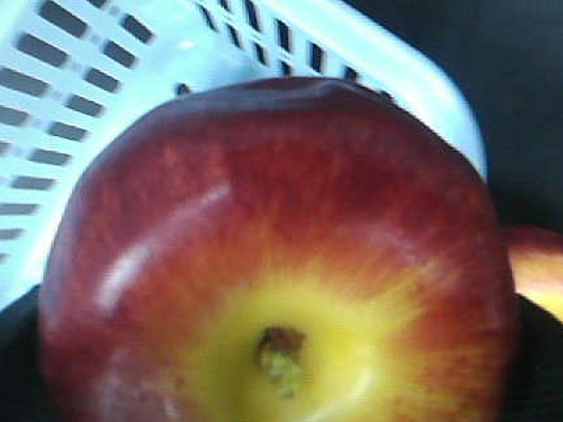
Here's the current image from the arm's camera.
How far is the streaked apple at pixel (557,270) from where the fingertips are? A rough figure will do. About 23 centimetres
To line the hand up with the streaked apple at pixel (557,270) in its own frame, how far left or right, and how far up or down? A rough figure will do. Right: 13 centimetres / down: 8 centimetres
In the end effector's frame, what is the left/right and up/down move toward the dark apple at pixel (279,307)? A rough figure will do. Left: 0 centimetres / up: 2 centimetres
